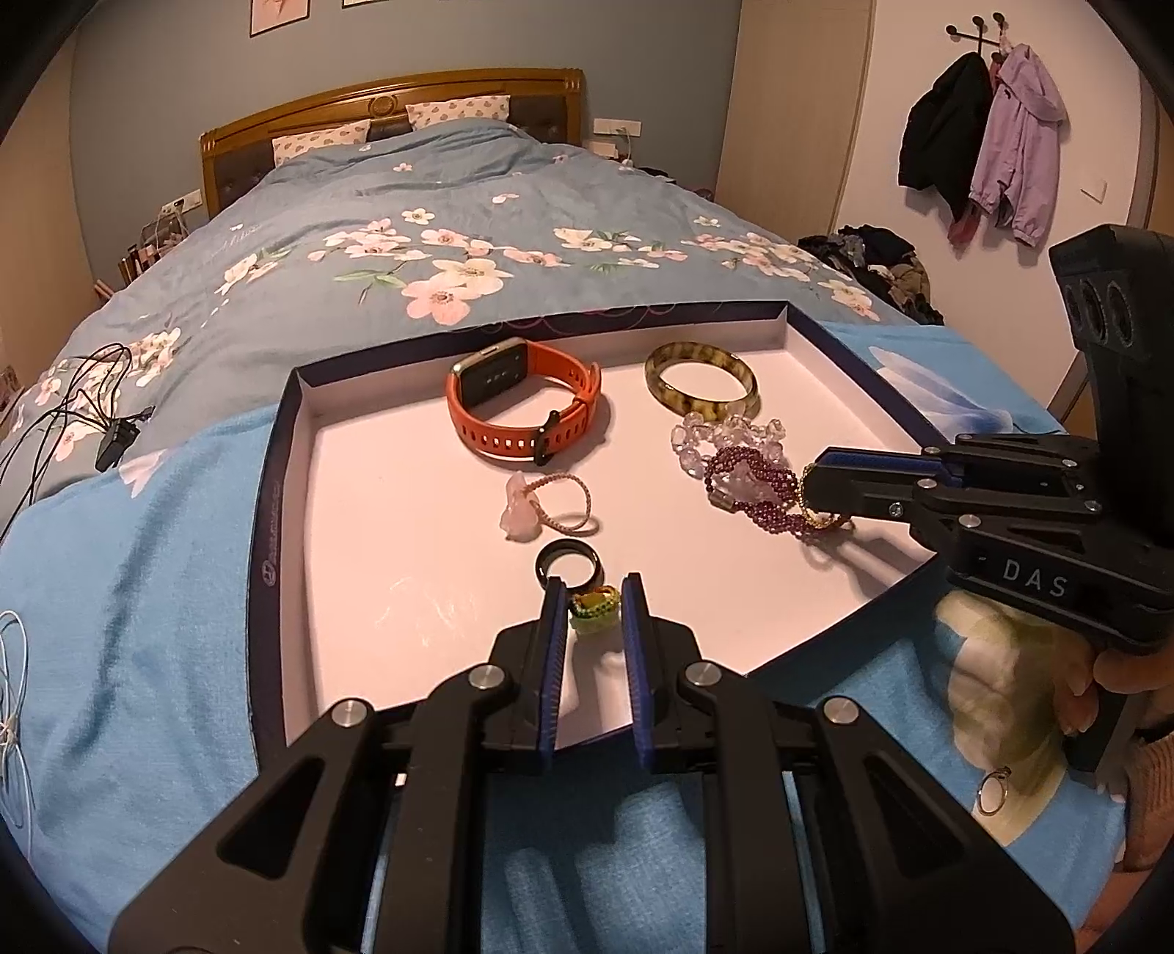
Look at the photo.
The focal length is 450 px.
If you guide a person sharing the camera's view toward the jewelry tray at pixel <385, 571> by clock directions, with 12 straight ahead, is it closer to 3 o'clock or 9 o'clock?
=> 9 o'clock.
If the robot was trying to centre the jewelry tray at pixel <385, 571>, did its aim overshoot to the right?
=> Yes.
